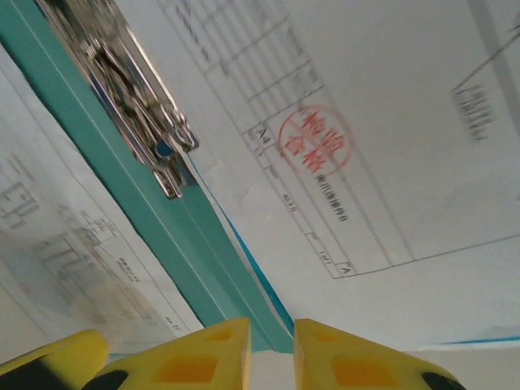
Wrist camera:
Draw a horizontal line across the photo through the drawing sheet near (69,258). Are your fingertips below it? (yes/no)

yes

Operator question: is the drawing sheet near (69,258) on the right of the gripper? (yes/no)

no

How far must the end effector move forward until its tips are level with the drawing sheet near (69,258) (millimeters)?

120mm

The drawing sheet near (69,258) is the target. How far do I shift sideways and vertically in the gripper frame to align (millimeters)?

135mm to the left, then 60mm down

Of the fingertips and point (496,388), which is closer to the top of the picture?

the fingertips

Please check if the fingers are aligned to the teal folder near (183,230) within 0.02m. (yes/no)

no

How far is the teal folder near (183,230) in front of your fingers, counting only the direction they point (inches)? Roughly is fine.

3in

